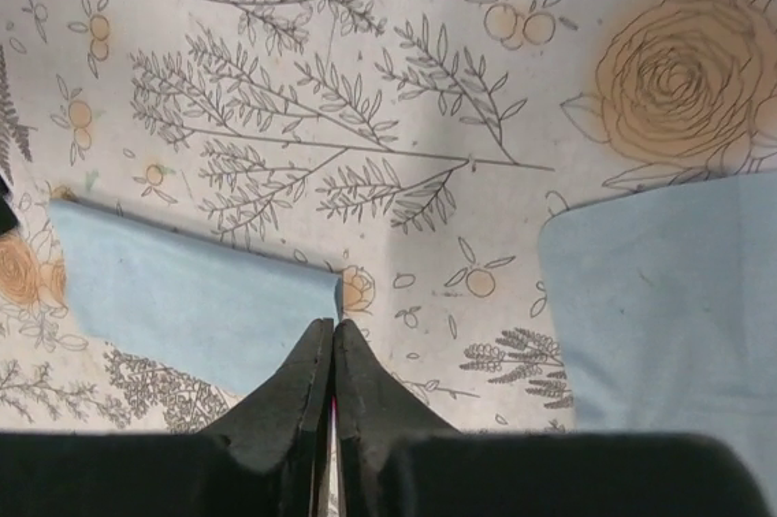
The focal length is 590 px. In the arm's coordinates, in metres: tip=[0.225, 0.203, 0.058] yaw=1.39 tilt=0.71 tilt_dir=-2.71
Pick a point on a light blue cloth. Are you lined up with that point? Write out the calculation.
Light blue cloth: at (200, 307)
Where the gripper would land if lowered straight down: (409, 268)
Gap right in the picture ≈ -0.087 m
Gap up in the picture ≈ -0.028 m
Picture right, in the arm's axes = (cos(yaw), sin(yaw)) = (cos(1.39), sin(1.39)) = (0.180, 0.984)
Picture up, in the arm's axes = (-sin(yaw), cos(yaw)) = (-0.984, 0.180)
Move = gap right × picture right + gap up × picture up = -0.087 × (0.180, 0.984) + (-0.028) × (-0.984, 0.180) = (0.012, -0.091) m
New position = tip + move = (0.225, 0.203) + (0.012, -0.091) = (0.237, 0.112) m
Distance to move = √(0.012² + (-0.091)²) = 0.092 m
Lined up (within 0.02 m)? 0.092 ≥ 0.02, so no
